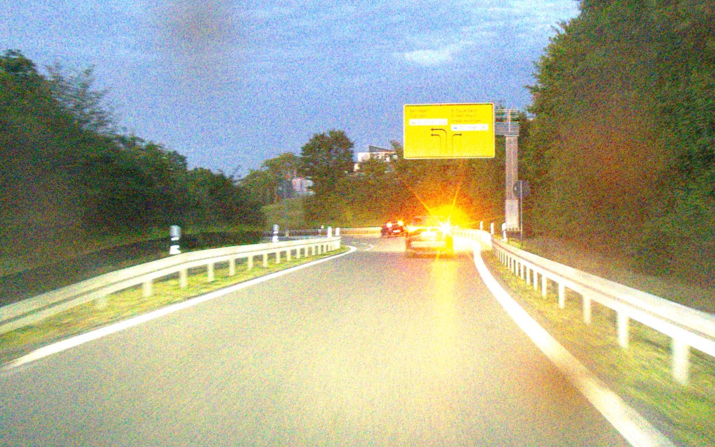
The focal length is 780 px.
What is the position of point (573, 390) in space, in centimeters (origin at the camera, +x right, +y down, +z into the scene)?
(190, 140, 686)

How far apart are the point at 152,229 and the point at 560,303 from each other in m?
16.8

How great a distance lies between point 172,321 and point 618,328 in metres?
6.17

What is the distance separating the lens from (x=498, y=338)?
9557 millimetres

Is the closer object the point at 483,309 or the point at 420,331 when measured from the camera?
the point at 420,331

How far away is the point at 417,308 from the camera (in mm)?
12851

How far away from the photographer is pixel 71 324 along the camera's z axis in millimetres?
10643

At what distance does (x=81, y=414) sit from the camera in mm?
5934

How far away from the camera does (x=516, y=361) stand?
26.8 feet

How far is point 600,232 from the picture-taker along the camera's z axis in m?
30.8

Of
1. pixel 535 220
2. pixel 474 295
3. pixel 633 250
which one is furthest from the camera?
pixel 535 220

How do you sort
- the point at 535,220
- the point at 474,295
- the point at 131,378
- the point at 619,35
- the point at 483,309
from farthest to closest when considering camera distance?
1. the point at 535,220
2. the point at 619,35
3. the point at 474,295
4. the point at 483,309
5. the point at 131,378

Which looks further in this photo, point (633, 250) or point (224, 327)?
point (633, 250)

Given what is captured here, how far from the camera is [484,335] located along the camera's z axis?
391 inches

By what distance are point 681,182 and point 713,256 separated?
7.60ft

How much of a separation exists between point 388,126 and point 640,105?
2892cm

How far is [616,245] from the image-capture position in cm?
2860

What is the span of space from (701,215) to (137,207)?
16.0 meters

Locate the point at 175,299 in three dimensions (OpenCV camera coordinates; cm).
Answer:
(-335, 133, 1437)

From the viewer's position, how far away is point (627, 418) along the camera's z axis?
592 cm

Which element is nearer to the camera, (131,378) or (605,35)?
(131,378)

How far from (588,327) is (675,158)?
38.2ft

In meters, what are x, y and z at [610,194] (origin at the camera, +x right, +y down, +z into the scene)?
(9.78, -1.08, 30.06)
